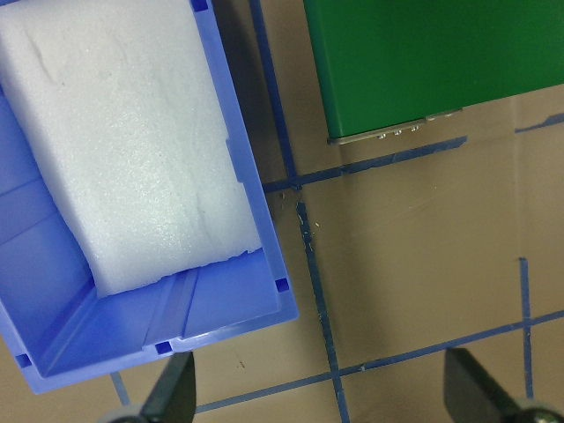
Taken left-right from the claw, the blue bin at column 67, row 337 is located 0.19 metres left.
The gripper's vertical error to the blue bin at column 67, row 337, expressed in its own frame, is 0.06 metres down.
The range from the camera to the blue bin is 0.33 metres.
